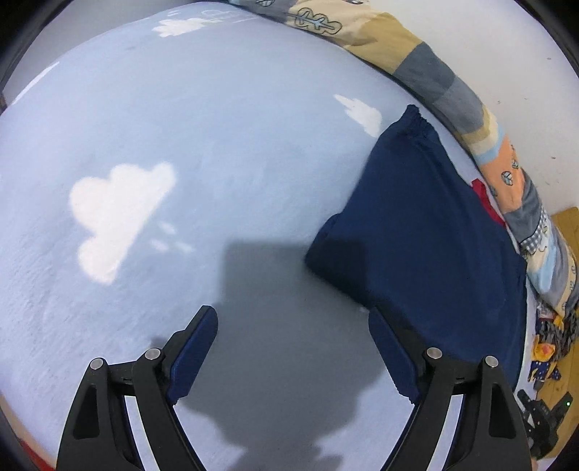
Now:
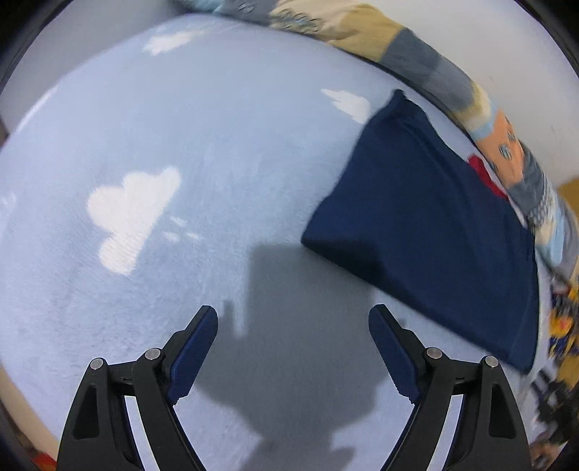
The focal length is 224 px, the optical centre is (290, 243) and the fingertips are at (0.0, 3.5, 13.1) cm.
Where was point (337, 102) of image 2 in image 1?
[349, 110]
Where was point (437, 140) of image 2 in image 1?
[446, 162]
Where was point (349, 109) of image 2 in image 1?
[361, 119]
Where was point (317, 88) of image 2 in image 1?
[329, 94]
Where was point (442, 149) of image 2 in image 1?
[450, 171]
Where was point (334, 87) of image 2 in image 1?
[347, 94]
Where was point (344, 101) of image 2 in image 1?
[356, 110]
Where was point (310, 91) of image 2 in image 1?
[320, 97]
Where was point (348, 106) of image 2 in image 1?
[360, 116]
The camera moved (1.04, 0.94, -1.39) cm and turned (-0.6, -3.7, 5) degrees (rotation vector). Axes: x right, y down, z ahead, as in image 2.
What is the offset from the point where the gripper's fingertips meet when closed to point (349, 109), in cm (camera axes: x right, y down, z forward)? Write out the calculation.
In image 1: (361, 119)
Lens distortion: significant, but it mostly cancels in the depth
With the camera's turn undone = (361, 119) rotated by (0.6, 3.7, -5) degrees = (366, 107)
Parallax in x = 366 - 349 = 17 px
Pixels from centre = 366 - 290 = 76 px
Depth = (focal length · move right - pixels from centre · move ahead) / parallax = (224 · 1.04 - 76 · (-1.39)) / 17 = (232.96 - (-105.64)) / 17 = 338.6 / 17 = 19.9 cm
Right of the camera ≈ 6.2 cm
Down from the camera ≈ -14.1 cm
Offset = (right, down, depth) - fingertips = (6.2, -14.1, 19.9) - (0.0, 3.5, 13.1) = (6.2, -17.6, 6.8) cm
Between the fingers? no
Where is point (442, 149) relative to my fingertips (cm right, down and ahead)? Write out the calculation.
In image 1: (450, 171)
Lens distortion: significant, but it mostly cancels in the depth
With the camera's turn undone = (450, 171) rotated by (0.6, 3.7, -5) degrees = (466, 150)
Parallax in x = 466 - 442 = 24 px
Pixels from centre = 466 - 290 = 176 px
Depth = (focal length · move right - pixels from centre · move ahead) / parallax = (224 · 1.04 - 176 · (-1.39)) / 24 = (232.96 - (-244.64)) / 24 = 477.6 / 24 = 19.9 cm
Right of the camera ≈ 17.6 cm
Down from the camera ≈ -11.0 cm
Offset = (right, down, depth) - fingertips = (17.6, -11.0, 19.9) - (0.0, 3.5, 13.1) = (17.6, -14.5, 6.8) cm
Between the fingers? no
